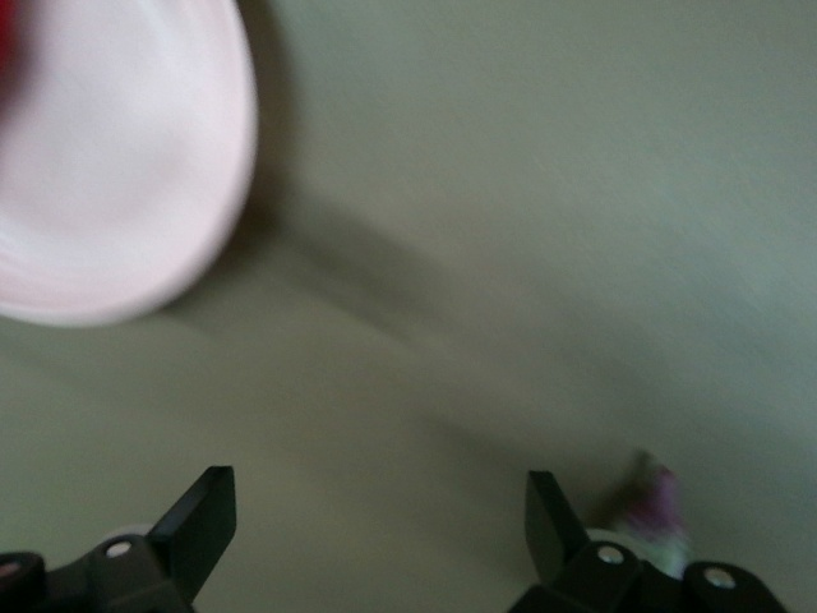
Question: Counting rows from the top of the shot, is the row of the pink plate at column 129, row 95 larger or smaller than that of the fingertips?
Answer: Smaller.

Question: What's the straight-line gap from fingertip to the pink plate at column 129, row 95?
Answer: 19.1 cm.

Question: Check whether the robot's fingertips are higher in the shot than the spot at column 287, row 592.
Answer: Yes.

